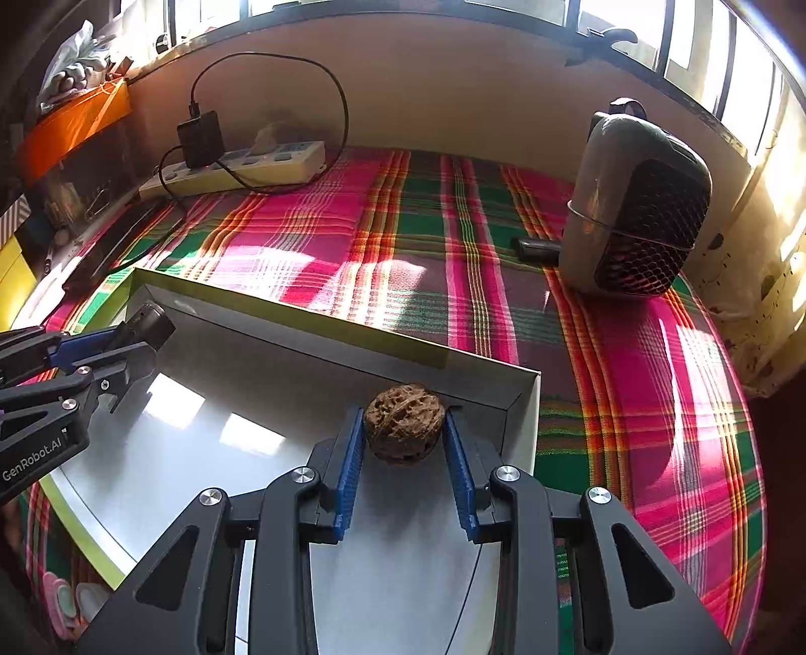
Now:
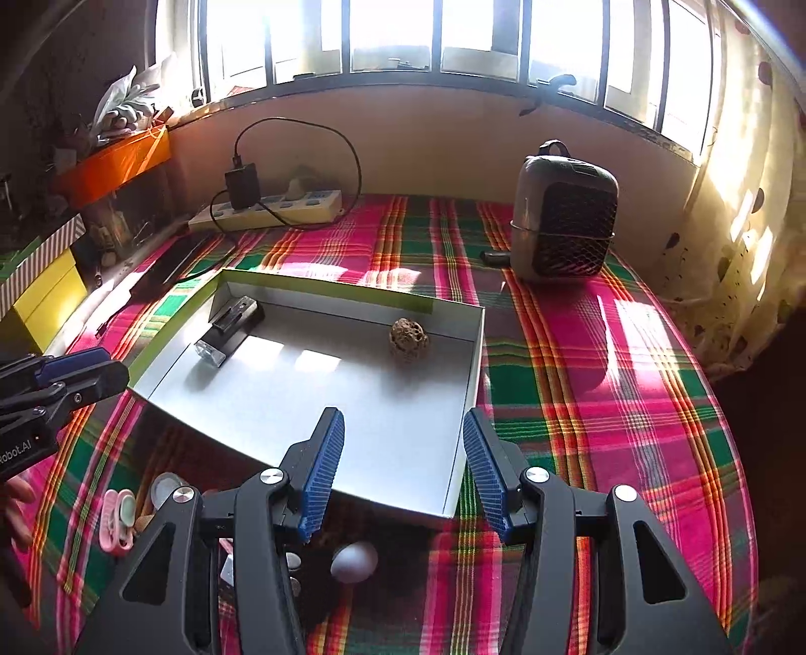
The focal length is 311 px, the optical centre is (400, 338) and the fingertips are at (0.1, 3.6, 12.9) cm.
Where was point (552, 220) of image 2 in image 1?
[634, 214]
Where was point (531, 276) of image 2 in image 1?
[588, 287]
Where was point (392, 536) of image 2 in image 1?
out of view
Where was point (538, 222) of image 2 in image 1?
[615, 215]
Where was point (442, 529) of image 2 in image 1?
out of view
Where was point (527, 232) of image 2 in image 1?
[593, 224]
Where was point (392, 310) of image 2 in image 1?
[377, 357]
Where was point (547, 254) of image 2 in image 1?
[619, 262]
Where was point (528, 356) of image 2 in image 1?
[582, 434]
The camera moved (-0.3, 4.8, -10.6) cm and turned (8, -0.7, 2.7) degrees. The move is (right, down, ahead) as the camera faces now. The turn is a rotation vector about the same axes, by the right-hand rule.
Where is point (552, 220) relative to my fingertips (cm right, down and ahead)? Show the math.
In image 1: (634, 214)
Lens distortion: too large to triangulate
Depth by eye: about 24.7 cm
Right of the camera: about 14.0 cm
Down from the camera: about -10.8 cm
Offset = (right, down, depth) - fingertips = (14.0, -10.8, 24.7) - (0.1, 3.6, 12.9) = (13.9, -14.4, 11.8) cm
Would closing now pinch that exact spot? no
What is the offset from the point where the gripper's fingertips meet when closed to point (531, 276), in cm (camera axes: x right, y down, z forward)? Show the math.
In image 1: (588, 287)
Lens distortion: too large to triangulate
Depth by eye: about 29.1 cm
Right of the camera: about 13.3 cm
Down from the camera: about -6.3 cm
Offset = (right, down, depth) - fingertips = (13.3, -6.3, 29.1) - (0.1, 3.6, 12.9) = (13.2, -9.9, 16.2) cm
Would closing now pinch that exact spot? no
